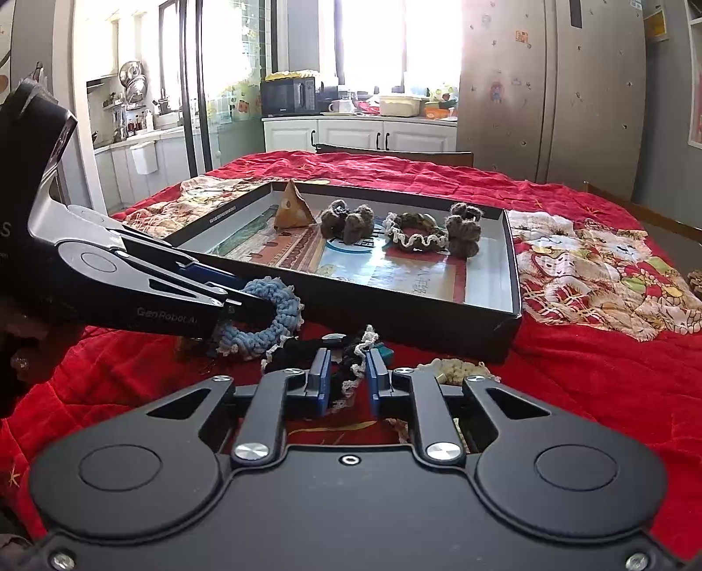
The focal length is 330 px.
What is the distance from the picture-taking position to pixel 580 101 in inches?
39.37

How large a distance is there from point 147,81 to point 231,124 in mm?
2192

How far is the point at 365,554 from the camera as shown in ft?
0.11

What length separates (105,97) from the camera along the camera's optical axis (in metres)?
2.71

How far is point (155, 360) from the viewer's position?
20.2cm

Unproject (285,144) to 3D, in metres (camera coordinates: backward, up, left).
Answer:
(-2.118, 0.919, 0.441)

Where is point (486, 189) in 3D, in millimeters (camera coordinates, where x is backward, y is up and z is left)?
(-541, 156, -247)

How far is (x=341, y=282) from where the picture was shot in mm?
216

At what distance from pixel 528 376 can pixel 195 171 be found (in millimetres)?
2120

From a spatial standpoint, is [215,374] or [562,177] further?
[562,177]

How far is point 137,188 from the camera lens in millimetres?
2793

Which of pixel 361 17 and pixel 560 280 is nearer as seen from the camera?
pixel 560 280

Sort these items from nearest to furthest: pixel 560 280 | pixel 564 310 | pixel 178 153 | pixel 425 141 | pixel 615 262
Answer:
pixel 564 310 → pixel 560 280 → pixel 615 262 → pixel 425 141 → pixel 178 153

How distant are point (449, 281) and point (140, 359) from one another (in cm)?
26.2

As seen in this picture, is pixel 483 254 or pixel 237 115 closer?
pixel 483 254

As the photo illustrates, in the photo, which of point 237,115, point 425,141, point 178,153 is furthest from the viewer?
point 178,153

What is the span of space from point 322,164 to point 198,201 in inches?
11.03

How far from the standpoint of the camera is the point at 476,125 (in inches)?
50.26

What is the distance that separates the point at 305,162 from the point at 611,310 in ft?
2.07

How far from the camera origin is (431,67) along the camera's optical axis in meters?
1.87

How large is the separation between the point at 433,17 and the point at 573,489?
2496 millimetres

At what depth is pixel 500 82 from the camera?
3.708ft

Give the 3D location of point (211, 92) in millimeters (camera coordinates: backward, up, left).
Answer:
(-1772, 1210, 909)
